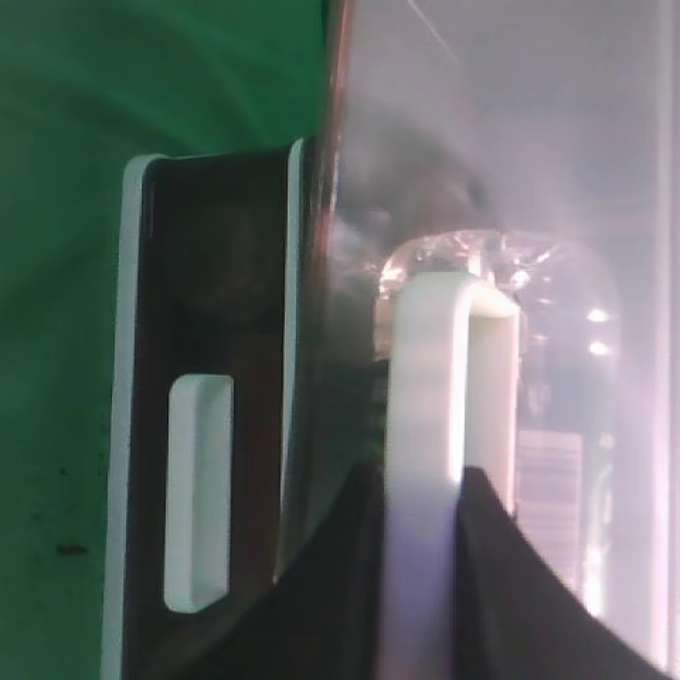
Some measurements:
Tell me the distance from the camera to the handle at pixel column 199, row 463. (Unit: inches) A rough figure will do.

11

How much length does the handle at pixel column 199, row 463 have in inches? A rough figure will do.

4

